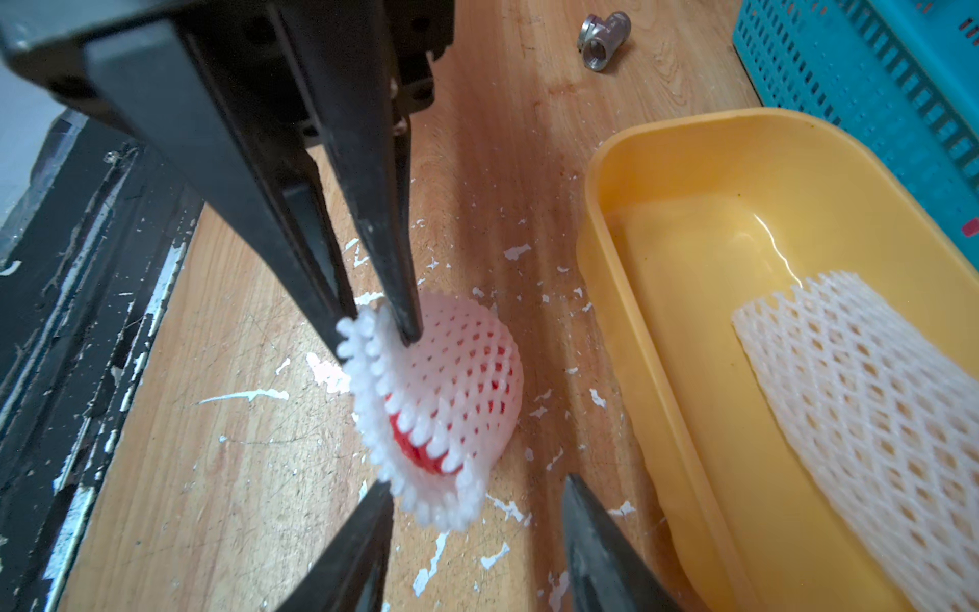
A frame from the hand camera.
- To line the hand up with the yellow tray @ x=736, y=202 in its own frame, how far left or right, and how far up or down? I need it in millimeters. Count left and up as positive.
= [-183, 35]
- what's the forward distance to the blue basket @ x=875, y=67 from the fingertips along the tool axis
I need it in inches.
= 6.5
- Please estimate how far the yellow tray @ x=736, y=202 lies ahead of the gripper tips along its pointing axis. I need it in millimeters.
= 188
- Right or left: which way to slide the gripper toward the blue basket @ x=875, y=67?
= right
